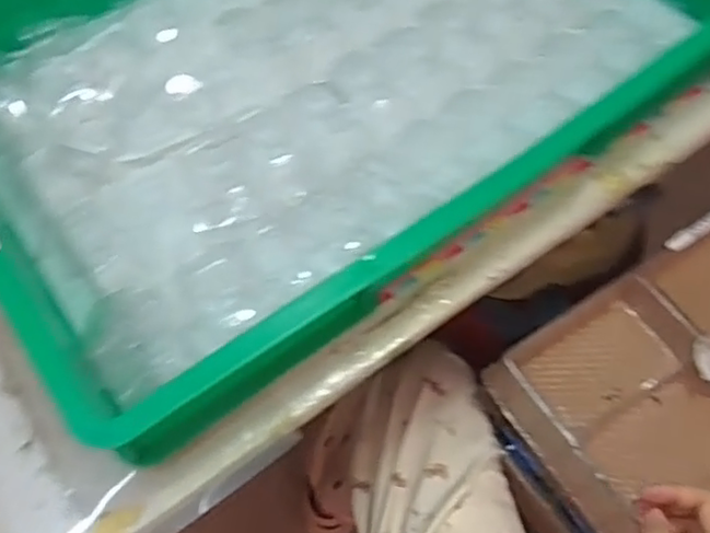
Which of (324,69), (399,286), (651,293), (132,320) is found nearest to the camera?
(132,320)

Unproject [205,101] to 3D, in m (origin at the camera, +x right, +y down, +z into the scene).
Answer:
(-0.111, -0.121, 0.504)

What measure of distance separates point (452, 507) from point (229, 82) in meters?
0.387

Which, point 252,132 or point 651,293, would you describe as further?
point 651,293

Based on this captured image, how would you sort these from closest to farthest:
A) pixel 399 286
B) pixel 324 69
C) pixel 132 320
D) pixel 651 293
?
pixel 132 320
pixel 399 286
pixel 324 69
pixel 651 293

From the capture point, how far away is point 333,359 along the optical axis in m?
0.444

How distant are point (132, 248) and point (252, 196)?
0.085m

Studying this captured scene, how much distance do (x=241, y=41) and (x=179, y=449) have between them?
30.9 centimetres

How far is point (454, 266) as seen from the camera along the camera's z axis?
18.89 inches

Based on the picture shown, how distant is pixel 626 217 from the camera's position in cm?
76.7

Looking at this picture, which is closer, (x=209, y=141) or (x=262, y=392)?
(x=262, y=392)

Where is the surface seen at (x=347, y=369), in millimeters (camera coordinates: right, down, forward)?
(-6, 64, 448)

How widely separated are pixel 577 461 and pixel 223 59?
416 millimetres

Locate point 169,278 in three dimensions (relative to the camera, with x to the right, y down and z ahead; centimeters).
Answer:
(-11.8, 0.7, 43.8)

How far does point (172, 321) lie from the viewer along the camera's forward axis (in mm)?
422

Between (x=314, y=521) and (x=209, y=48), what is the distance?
2.529ft

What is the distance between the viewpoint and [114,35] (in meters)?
0.529

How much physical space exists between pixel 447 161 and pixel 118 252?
23.0 cm

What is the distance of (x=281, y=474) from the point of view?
3.587 feet

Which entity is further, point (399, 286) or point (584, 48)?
point (584, 48)

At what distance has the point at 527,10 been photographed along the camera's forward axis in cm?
55.4

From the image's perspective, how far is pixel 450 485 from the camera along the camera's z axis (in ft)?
2.000

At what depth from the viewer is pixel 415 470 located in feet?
2.049
